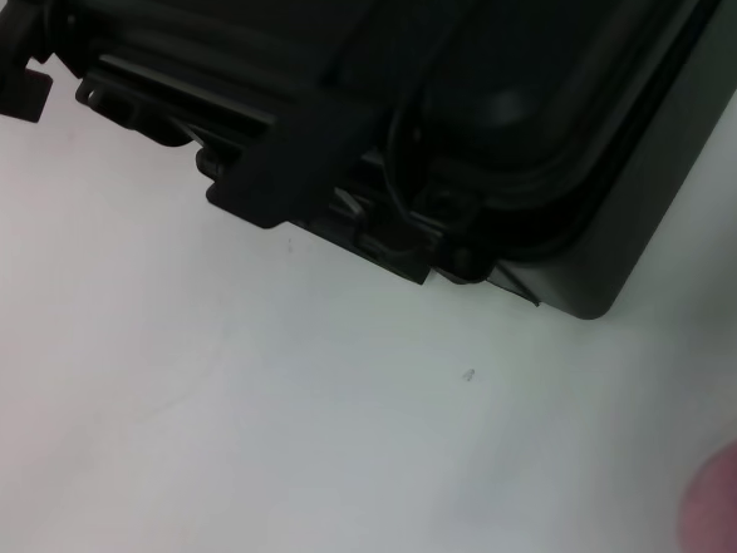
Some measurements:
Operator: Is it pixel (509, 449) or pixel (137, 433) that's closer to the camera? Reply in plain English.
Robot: Comparing pixel (509, 449) and pixel (137, 433), the smaller distance from the camera belongs to pixel (509, 449).
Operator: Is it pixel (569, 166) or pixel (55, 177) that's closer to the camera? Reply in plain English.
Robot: Comparing pixel (569, 166) and pixel (55, 177), the smaller distance from the camera belongs to pixel (569, 166).
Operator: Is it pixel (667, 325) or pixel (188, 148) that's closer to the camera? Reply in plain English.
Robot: Comparing pixel (667, 325) and pixel (188, 148), the smaller distance from the camera belongs to pixel (667, 325).
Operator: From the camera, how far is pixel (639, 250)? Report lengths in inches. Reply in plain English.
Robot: In camera coordinates, pixel (639, 250) has a depth of 11.7 inches.
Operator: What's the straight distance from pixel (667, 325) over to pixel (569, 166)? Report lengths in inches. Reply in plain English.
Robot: distance from pixel (667, 325) to pixel (569, 166) is roughly 5.5 inches
